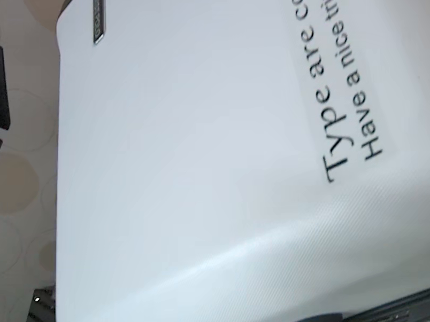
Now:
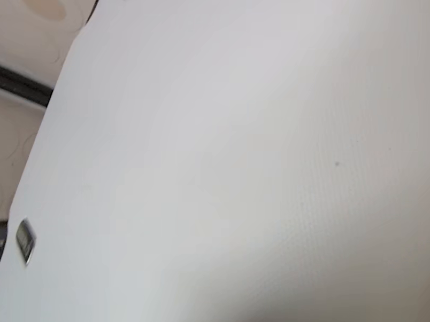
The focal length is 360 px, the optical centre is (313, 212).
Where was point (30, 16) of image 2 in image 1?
out of view
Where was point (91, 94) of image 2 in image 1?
out of view
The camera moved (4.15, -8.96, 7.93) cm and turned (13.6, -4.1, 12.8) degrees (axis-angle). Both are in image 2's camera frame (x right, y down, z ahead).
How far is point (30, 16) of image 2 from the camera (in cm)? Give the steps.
Match in image 1: out of view, so can't triangulate
Estimated depth: about 57.7 cm
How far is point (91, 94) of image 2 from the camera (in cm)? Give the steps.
Match in image 1: out of view, so can't triangulate
Estimated depth: about 20.4 cm
